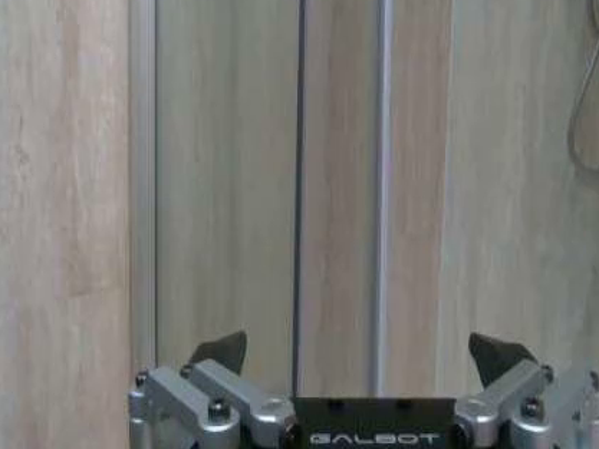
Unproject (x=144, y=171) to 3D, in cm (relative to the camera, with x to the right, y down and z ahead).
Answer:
(-23.3, -6.1, 72.2)

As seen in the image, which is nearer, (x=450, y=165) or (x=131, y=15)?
(x=131, y=15)

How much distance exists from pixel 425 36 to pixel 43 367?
38.38 inches

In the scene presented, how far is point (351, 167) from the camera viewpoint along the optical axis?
3.437 ft

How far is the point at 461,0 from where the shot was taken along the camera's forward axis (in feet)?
3.908

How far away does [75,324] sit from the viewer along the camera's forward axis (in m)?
0.729

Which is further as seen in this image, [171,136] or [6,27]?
[171,136]

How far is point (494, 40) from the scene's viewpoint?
1.123 meters

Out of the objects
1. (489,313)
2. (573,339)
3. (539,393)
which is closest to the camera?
(539,393)

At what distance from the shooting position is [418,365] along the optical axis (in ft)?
4.122

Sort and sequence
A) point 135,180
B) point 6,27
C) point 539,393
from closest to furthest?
point 539,393 → point 6,27 → point 135,180

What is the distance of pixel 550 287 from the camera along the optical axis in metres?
1.041

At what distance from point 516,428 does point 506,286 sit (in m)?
1.093

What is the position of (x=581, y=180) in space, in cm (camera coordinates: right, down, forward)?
(62.1, -7.3, 98.3)

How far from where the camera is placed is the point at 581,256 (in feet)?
3.247

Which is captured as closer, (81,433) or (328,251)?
(81,433)

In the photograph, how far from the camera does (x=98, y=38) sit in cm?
69.9

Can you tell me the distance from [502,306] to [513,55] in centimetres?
46.5

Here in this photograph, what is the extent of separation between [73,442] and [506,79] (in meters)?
1.055

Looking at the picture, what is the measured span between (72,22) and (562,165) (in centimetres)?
98.1

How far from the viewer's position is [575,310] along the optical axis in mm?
1003

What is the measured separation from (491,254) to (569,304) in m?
0.198

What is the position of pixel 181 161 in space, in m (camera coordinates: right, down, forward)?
(-0.179, -0.074, 0.730)
